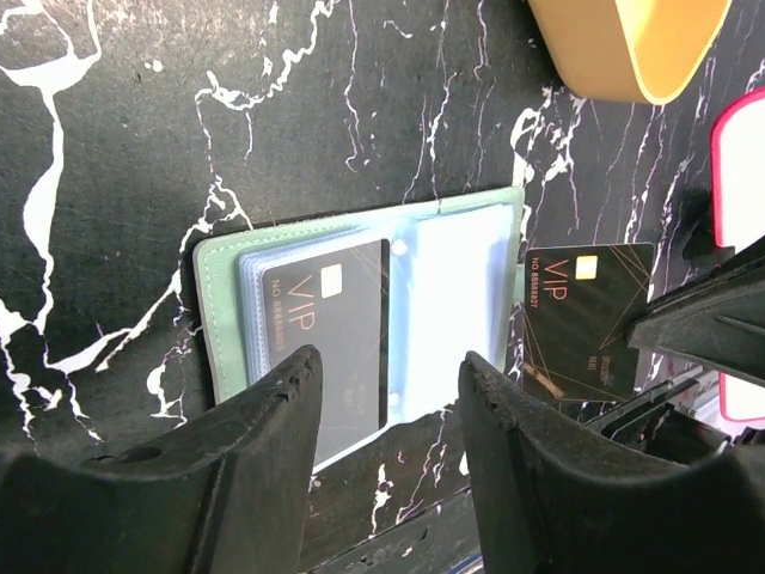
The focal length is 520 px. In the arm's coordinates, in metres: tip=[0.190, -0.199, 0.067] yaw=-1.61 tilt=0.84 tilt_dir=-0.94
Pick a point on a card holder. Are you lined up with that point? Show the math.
Card holder: at (445, 239)
Spot straight below the gripper: (312, 309)
Error right in the image ≈ 0.067 m
Error up in the image ≈ 0.011 m
Image right, in the arm's axes = (cos(yaw), sin(yaw)) = (cos(-1.61), sin(-1.61)) = (-0.039, -0.999)
Image up, in the arm's axes = (-sin(yaw), cos(yaw)) = (0.999, -0.039)
Move = error right * image right + error up * image up = 0.067 * (-0.039, -0.999) + 0.011 * (0.999, -0.039) = (0.008, -0.067) m
New position = tip + move = (0.190, -0.199) + (0.008, -0.067) = (0.198, -0.266) m
Length of the move = sqrt(0.008^2 + (-0.067)^2) = 0.067 m
Lined up (within 0.02 m)? 0.067 >= 0.02, so no
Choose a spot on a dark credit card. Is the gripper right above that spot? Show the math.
Dark credit card: at (586, 281)
Spot straight below the gripper: (312, 309)
Error right in the image ≈ 0.119 m
Error up in the image ≈ -0.010 m, after correcting for the viewing angle (in raw pixels, the point is above the landing spot)
Image right, in the arm's axes = (cos(yaw), sin(yaw)) = (cos(-1.61), sin(-1.61)) = (-0.039, -0.999)
Image up, in the arm's axes = (-sin(yaw), cos(yaw)) = (0.999, -0.039)
Move = error right * image right + error up * image up = 0.119 * (-0.039, -0.999) + (-0.010) * (0.999, -0.039) = (-0.015, -0.118) m
New position = tip + move = (0.190, -0.199) + (-0.015, -0.118) = (0.175, -0.317) m
Length of the move = sqrt((-0.015)^2 + (-0.118)^2) = 0.119 m
Lined up (within 0.02 m)? 0.119 >= 0.02, so no
